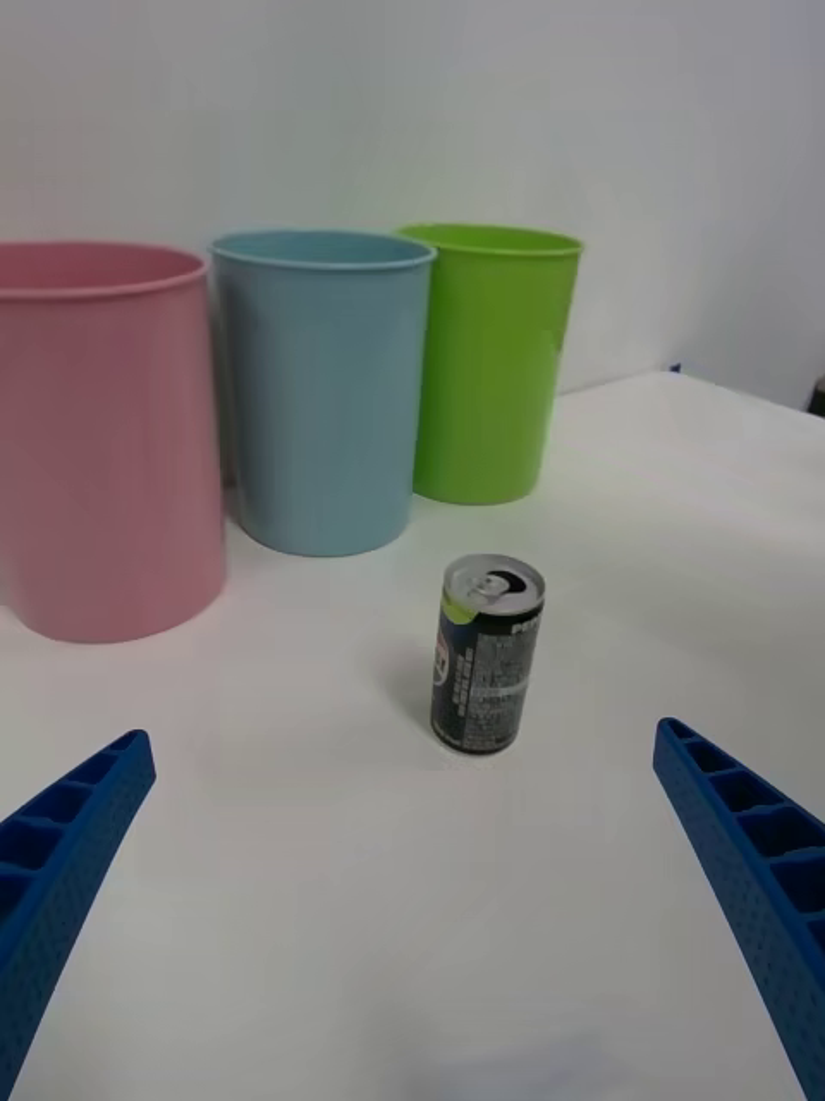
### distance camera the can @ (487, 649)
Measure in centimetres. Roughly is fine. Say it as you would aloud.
Thirty-four centimetres

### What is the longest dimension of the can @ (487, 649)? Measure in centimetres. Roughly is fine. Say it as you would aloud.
Eleven centimetres

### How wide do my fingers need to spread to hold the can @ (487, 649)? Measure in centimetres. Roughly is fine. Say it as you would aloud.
Five centimetres

